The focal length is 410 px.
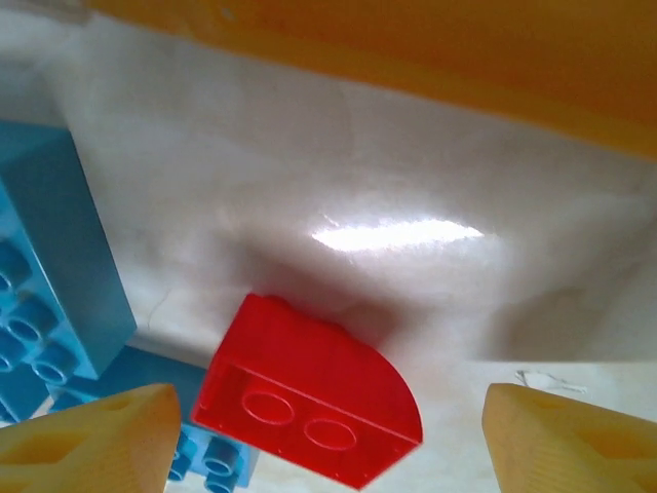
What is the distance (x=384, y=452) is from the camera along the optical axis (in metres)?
0.095

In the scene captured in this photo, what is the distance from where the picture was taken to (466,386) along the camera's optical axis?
0.352ft

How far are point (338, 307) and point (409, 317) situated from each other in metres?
0.017

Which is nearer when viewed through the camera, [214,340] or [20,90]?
[20,90]

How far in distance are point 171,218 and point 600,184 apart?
8.7 cm

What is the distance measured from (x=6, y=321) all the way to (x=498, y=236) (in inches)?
4.29

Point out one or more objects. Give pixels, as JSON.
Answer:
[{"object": "red lego", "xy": [309, 402]}]

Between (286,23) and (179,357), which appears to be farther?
(179,357)

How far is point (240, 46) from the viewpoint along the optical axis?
6.8cm

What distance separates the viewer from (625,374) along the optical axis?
9.3 cm

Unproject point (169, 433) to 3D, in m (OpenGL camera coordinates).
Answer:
(-0.035, -0.041, -0.089)

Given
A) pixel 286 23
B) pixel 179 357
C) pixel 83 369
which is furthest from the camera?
pixel 179 357

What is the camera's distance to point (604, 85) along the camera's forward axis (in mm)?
60

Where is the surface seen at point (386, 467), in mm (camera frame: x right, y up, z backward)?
(14, -52, -96)

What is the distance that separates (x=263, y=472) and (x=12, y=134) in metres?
0.148

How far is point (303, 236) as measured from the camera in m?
0.089

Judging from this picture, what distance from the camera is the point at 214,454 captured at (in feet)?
0.375

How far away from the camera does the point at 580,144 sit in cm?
6.6
